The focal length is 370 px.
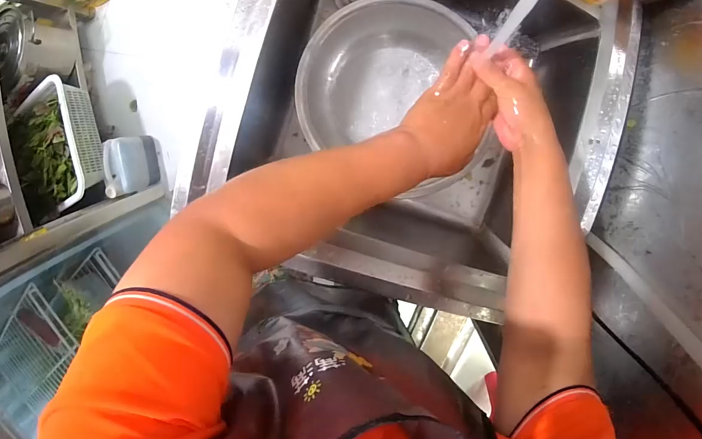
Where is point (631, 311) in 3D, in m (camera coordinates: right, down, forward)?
(0.368, 0.127, 0.370)

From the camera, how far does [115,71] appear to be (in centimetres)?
114.5

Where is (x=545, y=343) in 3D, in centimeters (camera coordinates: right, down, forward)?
(17.8, 11.6, 29.1)

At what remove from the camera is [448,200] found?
0.711 m

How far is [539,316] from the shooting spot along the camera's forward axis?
304 millimetres

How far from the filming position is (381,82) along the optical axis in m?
0.658

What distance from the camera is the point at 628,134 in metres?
0.441

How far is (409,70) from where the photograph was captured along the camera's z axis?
25.67 inches

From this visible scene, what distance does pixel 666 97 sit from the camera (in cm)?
35.6

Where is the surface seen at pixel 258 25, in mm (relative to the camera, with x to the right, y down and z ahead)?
(-120, -250, 419)

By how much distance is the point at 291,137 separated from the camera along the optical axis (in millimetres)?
706

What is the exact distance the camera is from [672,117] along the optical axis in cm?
34.0
